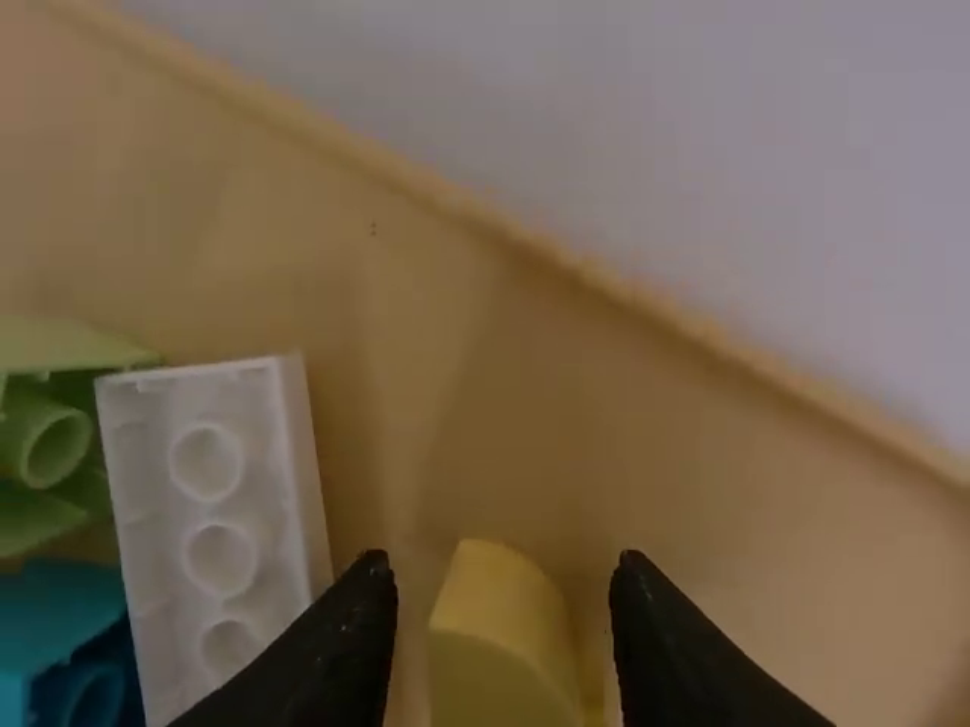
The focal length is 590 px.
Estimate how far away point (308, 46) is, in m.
0.101
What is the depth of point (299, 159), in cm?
10.1
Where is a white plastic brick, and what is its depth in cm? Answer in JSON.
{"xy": [220, 515], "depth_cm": 9.4}
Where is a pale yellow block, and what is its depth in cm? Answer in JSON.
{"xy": [499, 638], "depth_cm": 7.5}
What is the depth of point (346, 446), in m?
0.104
